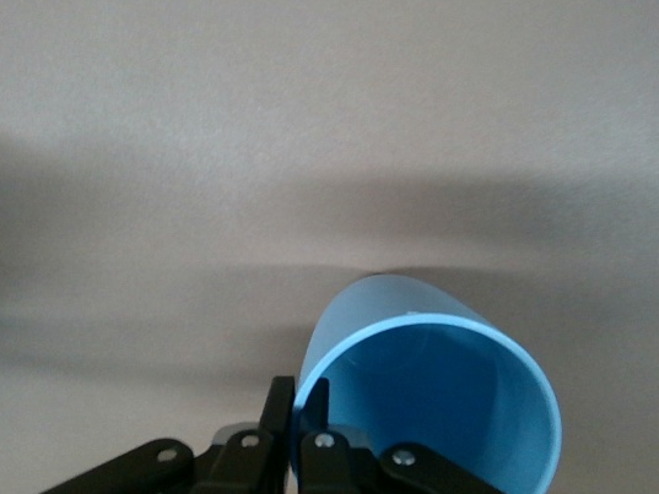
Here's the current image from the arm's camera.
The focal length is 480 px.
What is the direct line distance between the cup near (436, 391) and the spot at pixel (146, 177)? In mm, please.
=> 172
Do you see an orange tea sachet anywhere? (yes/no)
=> No
What's the distance to the spot at pixel (37, 179) from the camera position? In mm, please.
=> 236
